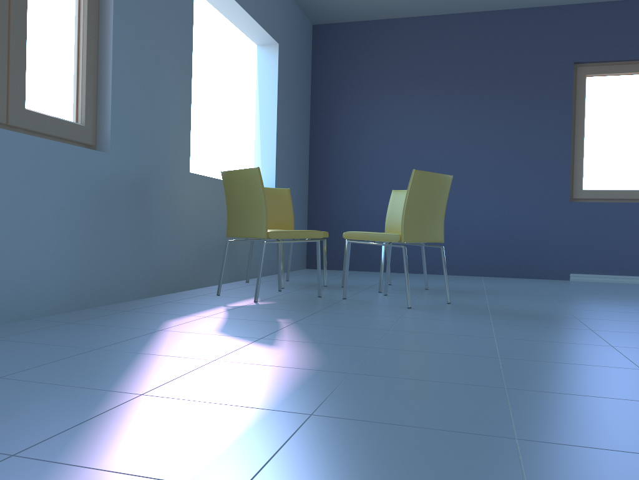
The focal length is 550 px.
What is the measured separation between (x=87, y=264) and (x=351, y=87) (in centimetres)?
376

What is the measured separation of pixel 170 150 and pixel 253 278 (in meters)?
1.50

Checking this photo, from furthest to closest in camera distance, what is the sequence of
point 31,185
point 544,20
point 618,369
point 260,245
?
point 544,20, point 260,245, point 31,185, point 618,369

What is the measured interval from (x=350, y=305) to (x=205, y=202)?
1.26 m

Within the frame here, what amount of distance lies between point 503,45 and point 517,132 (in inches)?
32.5

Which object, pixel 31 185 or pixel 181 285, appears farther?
pixel 181 285

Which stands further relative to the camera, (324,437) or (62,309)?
(62,309)

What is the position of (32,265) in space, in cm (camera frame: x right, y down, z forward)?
(-112, 10, 216)

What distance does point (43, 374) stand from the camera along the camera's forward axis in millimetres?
1358

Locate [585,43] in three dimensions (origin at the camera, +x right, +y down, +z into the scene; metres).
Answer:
(2.40, -1.77, 4.98)

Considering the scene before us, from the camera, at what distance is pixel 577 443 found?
99 centimetres

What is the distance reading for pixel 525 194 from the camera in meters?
5.12

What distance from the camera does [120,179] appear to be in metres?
2.68

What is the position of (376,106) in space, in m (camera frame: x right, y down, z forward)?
(0.57, -1.32, 5.49)

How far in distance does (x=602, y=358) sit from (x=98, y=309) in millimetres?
2021

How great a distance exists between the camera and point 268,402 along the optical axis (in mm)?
1185

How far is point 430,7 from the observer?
5.16 m

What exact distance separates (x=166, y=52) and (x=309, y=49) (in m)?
2.82

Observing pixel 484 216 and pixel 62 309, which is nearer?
pixel 62 309

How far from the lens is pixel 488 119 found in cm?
521

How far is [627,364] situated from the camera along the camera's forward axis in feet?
5.38

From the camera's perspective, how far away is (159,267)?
3034 millimetres

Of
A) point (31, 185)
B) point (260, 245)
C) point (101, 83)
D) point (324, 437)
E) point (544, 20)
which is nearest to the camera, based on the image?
point (324, 437)
